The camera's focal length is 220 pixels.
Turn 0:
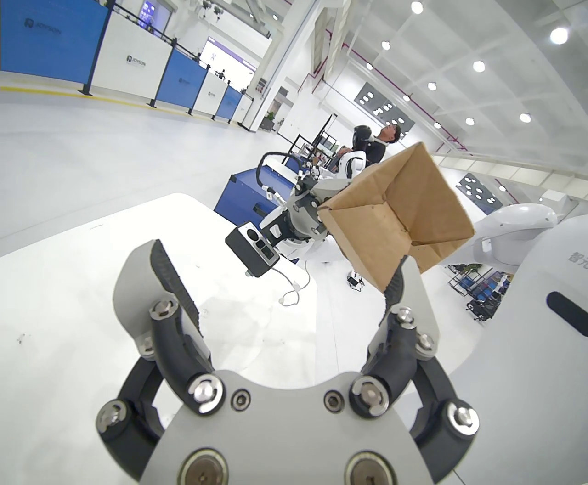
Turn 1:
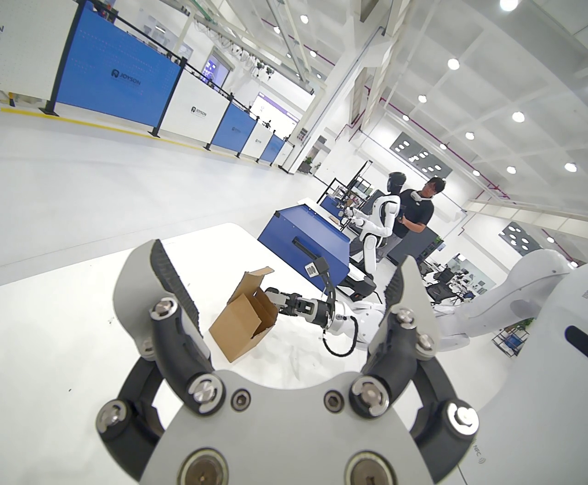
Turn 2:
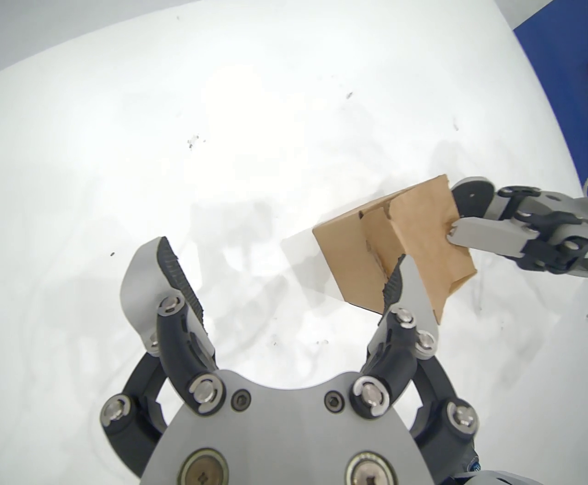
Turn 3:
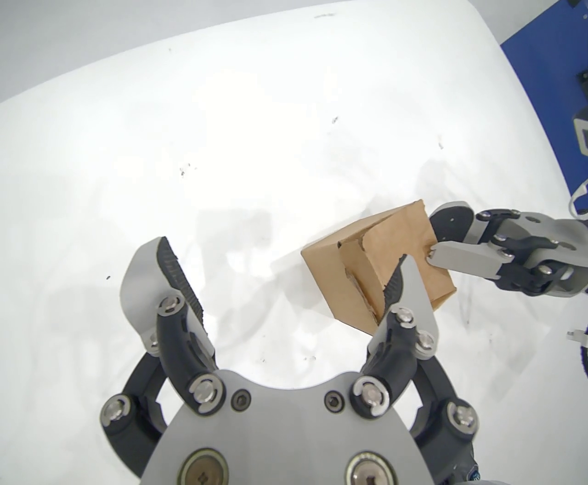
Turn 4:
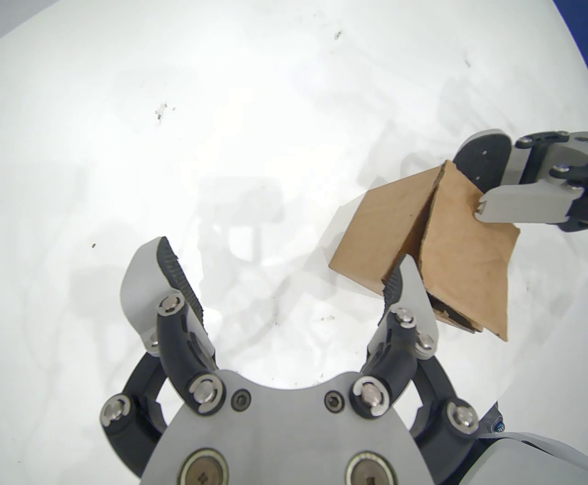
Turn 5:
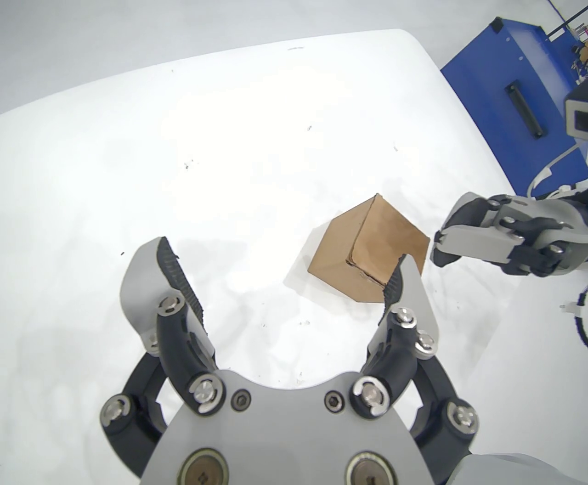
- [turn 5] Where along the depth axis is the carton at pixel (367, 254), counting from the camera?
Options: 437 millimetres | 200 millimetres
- 200 millimetres
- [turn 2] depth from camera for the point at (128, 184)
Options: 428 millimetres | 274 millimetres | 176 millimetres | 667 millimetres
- 176 millimetres
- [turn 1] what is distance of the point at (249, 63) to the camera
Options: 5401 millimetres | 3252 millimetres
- 5401 millimetres
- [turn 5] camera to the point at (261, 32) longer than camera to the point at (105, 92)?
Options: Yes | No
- Yes
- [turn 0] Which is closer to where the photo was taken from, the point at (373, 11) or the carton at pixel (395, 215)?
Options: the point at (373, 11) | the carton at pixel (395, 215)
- the carton at pixel (395, 215)
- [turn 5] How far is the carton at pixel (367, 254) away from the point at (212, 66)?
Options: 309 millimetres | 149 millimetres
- 309 millimetres
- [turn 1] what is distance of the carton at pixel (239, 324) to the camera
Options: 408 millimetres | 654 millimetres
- 408 millimetres
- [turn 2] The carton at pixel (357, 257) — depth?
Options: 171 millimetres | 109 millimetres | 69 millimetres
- 171 millimetres
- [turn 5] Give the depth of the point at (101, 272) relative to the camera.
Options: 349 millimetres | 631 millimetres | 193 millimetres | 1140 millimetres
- 193 millimetres
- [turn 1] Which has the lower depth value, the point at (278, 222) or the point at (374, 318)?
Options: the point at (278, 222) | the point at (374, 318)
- the point at (374, 318)
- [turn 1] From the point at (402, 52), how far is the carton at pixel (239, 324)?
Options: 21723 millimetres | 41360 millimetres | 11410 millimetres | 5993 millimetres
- 5993 millimetres
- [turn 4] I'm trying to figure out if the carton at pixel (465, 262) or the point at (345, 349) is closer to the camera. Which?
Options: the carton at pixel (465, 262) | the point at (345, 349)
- the carton at pixel (465, 262)
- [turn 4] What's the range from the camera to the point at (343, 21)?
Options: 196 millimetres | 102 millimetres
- 196 millimetres
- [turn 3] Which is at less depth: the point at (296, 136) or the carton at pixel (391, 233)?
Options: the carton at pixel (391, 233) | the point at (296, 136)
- the carton at pixel (391, 233)
